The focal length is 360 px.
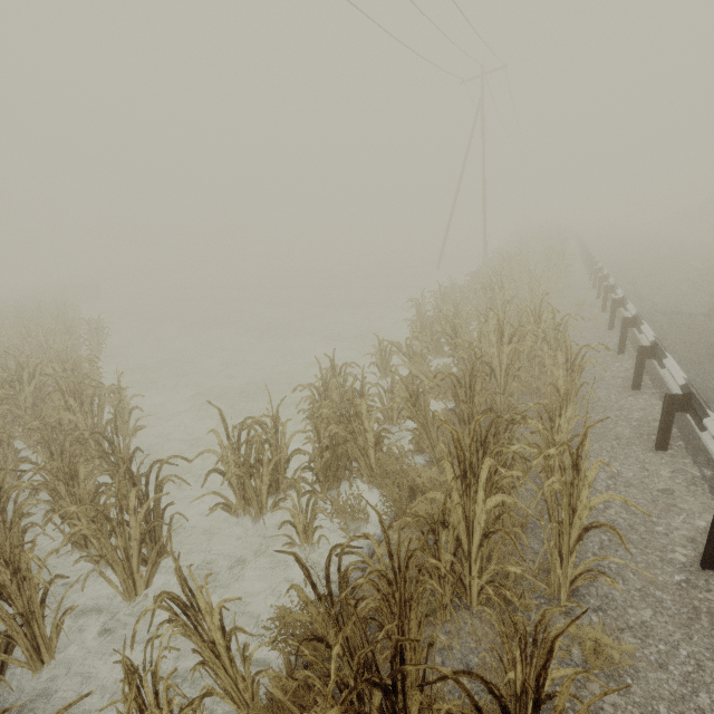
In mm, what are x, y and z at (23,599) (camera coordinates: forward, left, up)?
(3242, 3024, -2204)

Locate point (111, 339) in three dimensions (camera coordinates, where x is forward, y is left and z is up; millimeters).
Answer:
(18219, 12554, 882)

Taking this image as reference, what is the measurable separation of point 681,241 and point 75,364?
34.3 metres

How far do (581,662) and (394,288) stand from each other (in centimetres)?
2399

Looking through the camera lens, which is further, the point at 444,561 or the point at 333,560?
the point at 333,560

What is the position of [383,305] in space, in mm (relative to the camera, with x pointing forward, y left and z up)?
(20672, -1518, 3004)

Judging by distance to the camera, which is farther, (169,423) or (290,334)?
(290,334)

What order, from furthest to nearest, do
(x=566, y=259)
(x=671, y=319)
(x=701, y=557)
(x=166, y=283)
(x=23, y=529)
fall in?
(x=166, y=283) > (x=566, y=259) > (x=671, y=319) > (x=23, y=529) > (x=701, y=557)

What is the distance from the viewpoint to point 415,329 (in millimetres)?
10844

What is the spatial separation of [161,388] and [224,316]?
1220 centimetres

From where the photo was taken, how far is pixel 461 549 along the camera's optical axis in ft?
10.0

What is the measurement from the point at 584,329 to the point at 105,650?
11.9m

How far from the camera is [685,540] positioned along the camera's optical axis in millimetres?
3664

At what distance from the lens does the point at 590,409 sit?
621 centimetres

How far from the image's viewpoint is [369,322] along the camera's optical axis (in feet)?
55.9

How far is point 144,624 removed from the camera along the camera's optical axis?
3.96m

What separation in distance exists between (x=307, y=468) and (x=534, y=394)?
4628 mm

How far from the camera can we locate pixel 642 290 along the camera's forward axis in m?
12.9

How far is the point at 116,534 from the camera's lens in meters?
3.76

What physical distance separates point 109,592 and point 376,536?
3318mm

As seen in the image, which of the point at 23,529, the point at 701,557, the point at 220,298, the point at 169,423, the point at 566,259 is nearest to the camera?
the point at 701,557

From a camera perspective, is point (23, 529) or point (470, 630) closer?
point (470, 630)
